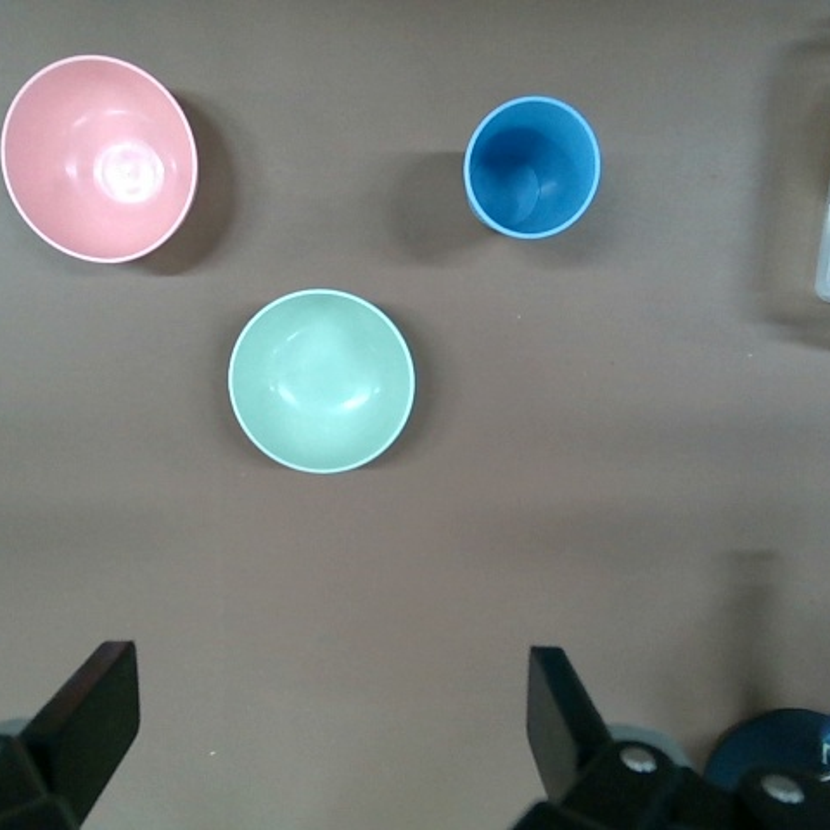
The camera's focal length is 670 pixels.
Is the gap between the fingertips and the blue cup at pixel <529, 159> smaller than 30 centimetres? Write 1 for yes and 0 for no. 0
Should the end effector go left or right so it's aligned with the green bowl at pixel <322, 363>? From the hand's current position, the green bowl is to the left.
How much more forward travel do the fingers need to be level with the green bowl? The green bowl lies ahead of the gripper tips, along the gripper axis, by 37.6 centimetres.
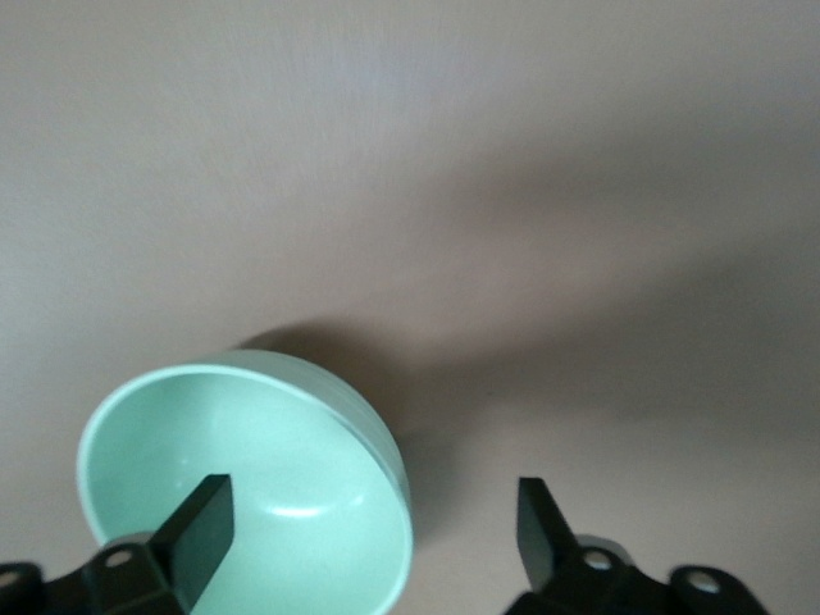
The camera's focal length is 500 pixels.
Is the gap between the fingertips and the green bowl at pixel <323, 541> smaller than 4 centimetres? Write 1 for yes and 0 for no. 0
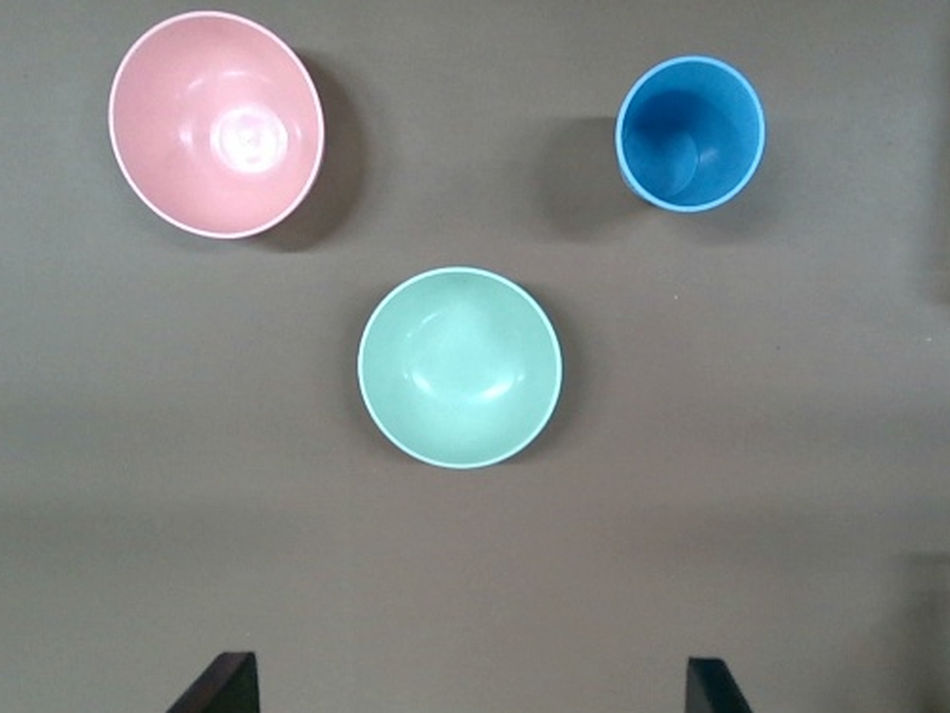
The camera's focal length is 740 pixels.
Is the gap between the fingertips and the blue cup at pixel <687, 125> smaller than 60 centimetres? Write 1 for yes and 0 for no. 1
